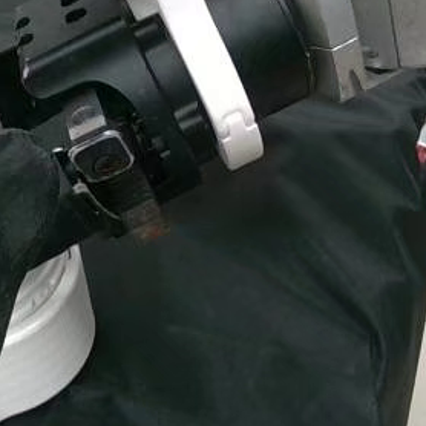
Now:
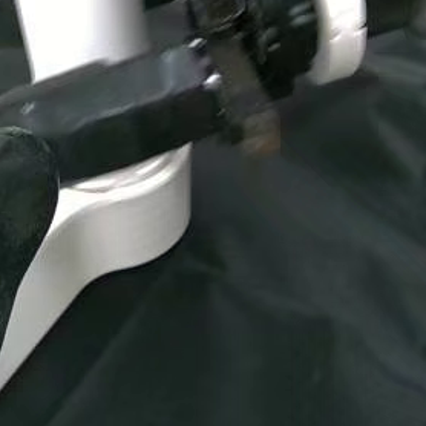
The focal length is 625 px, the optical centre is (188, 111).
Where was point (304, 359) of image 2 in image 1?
out of view
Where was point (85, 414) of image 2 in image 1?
out of view
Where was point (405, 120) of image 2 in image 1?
[314, 178]
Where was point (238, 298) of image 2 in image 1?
[143, 421]
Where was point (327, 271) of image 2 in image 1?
[239, 374]
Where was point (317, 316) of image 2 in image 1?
out of view
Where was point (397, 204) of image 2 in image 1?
[311, 280]
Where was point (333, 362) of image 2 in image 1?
out of view
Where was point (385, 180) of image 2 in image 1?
[297, 252]
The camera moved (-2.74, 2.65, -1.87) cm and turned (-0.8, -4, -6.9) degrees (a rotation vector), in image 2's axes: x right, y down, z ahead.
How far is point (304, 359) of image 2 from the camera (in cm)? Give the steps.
Same point in image 1: out of view, so can't triangulate
Depth ≈ 18.6 cm
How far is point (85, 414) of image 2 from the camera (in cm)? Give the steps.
Same point in image 1: out of view, so can't triangulate
Depth ≈ 18.0 cm
